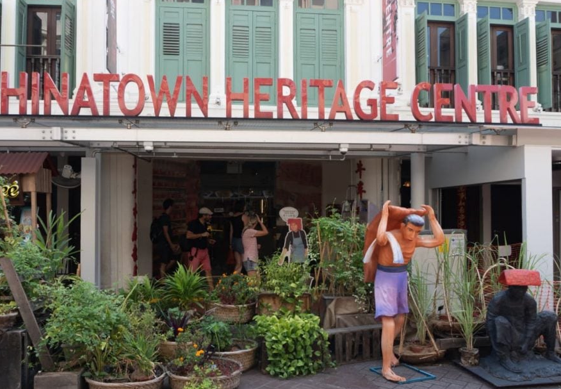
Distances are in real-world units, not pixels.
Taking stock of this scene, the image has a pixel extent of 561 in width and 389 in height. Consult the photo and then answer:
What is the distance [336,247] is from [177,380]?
10.1 ft

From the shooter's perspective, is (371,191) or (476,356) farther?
(371,191)

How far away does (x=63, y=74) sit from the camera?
827 centimetres

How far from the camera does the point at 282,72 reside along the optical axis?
968cm

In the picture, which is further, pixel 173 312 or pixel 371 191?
pixel 371 191

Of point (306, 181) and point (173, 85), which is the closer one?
point (173, 85)

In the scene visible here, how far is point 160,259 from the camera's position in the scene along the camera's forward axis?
10174 mm

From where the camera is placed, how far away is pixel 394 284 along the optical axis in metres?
5.68

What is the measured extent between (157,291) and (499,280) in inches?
178

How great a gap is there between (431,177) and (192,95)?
5.38 m

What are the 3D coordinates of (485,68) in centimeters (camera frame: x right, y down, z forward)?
(431, -265, 1010)

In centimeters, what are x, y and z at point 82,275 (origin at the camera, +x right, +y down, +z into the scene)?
(-350, 144, 823)

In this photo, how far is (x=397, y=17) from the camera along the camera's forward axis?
8.88m

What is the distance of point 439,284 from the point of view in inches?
261

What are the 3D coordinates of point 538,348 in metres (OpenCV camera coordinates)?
(3.30, 1.98, 6.10)

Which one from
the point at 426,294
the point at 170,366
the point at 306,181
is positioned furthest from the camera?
the point at 306,181

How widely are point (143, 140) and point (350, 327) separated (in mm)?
3971

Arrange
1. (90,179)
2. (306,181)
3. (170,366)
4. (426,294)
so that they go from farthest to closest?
(306,181), (90,179), (426,294), (170,366)

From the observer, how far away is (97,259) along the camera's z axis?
8.38 meters

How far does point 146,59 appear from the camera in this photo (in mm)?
9258

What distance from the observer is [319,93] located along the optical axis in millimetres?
7975

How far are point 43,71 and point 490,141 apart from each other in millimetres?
8167

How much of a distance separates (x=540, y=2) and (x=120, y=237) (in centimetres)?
1024
